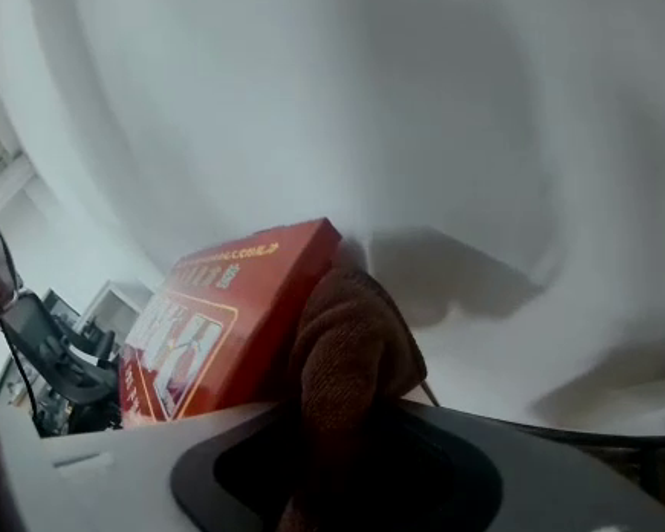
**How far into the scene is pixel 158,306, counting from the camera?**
18.1 centimeters

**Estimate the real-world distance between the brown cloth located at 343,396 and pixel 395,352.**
3.1 centimeters

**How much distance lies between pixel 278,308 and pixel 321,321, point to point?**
2.0 centimeters

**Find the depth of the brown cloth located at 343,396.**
7.8 centimeters

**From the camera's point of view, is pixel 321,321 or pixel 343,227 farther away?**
Pixel 343,227

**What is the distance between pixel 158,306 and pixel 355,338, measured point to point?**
19.2 centimeters

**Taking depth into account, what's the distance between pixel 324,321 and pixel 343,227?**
6.4 centimeters

